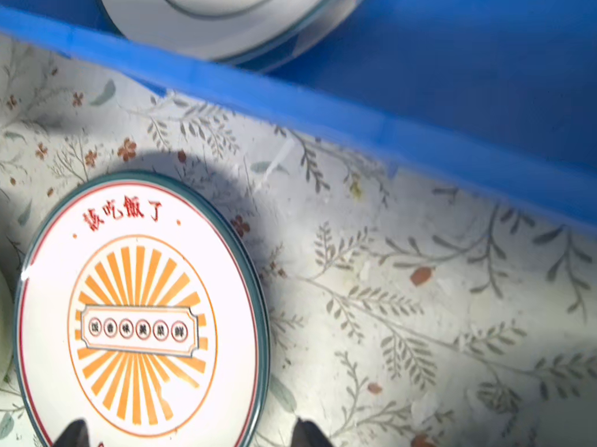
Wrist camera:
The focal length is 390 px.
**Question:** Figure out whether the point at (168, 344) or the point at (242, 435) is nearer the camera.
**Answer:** The point at (242, 435).

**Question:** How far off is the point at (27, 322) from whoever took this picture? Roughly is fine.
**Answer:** Roughly 250 millimetres.

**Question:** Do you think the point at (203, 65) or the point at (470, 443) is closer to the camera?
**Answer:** The point at (203, 65).

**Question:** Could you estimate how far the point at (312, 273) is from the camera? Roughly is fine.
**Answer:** Roughly 232 millimetres.

